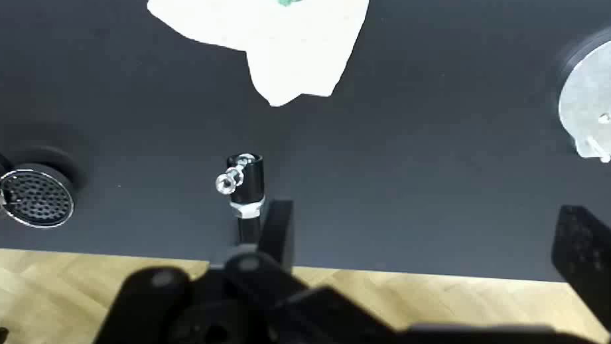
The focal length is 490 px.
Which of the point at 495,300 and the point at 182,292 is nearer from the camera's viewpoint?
the point at 182,292

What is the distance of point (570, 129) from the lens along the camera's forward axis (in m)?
0.60

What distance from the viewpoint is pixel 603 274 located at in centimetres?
12.8

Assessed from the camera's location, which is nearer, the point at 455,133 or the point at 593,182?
the point at 455,133

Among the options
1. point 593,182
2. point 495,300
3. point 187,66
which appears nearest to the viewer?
point 187,66

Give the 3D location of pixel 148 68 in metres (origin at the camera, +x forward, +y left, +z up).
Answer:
(0.575, 0.181, 0.120)

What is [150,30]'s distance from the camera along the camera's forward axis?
550mm

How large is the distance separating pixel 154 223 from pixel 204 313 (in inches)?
24.61

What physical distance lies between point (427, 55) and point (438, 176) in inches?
7.06

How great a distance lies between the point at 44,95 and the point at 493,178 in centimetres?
58.3

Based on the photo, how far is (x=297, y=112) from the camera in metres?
0.61

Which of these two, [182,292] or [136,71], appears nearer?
[182,292]

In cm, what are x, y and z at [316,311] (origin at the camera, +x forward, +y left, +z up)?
(9.2, -0.2, -2.6)

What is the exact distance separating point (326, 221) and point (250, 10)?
0.32 meters

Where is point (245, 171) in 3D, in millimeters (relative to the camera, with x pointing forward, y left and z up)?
(413, 50, 0)

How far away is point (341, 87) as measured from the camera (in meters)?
0.59

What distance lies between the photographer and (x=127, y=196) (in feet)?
2.23

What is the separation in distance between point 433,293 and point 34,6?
5.455 feet

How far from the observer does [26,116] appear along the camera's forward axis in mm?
610

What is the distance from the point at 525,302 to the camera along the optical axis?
189.1 cm

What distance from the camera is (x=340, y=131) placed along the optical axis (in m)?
0.62

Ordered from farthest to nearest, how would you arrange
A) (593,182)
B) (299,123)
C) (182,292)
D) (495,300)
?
(495,300) > (593,182) > (299,123) > (182,292)

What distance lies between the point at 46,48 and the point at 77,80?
4.6cm
